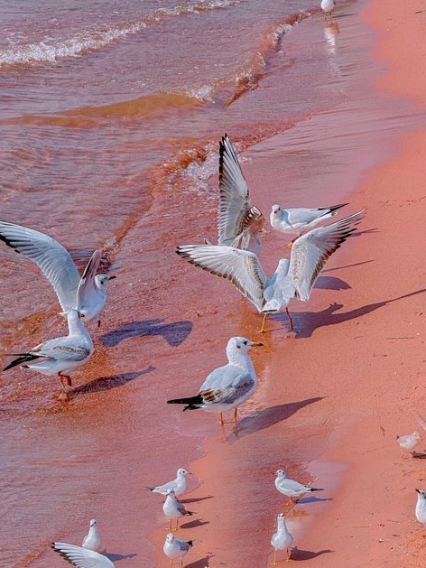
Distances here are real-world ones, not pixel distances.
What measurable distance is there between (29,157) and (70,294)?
204 inches

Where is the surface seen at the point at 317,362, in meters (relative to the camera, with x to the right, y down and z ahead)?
(0.85, 0.64, 8.28)

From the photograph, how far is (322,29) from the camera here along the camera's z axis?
70.6ft

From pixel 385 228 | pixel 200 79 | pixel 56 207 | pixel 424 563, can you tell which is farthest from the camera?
pixel 200 79

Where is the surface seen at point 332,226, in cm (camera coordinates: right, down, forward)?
(107, -52, 915)

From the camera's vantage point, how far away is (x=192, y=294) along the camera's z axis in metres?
10.1

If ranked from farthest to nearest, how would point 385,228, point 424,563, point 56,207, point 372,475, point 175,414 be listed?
point 56,207 > point 385,228 > point 175,414 > point 372,475 > point 424,563

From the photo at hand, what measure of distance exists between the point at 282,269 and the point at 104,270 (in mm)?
2527

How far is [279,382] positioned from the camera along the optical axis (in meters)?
8.12

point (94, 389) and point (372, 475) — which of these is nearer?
point (372, 475)

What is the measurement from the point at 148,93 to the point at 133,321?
8.71 metres

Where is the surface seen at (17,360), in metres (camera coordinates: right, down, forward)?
(-1.59, 0.63, 8.36)

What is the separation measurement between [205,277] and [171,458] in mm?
3485

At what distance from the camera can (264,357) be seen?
866 centimetres

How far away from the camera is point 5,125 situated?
15722 millimetres

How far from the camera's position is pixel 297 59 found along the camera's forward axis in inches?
769

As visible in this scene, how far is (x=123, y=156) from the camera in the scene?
14820 mm

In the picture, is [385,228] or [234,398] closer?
[234,398]

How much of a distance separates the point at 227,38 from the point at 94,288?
13248 millimetres

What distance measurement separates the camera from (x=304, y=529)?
6117 mm

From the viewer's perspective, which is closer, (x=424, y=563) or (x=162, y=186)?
(x=424, y=563)

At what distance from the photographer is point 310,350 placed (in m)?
8.54

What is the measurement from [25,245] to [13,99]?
8.11m
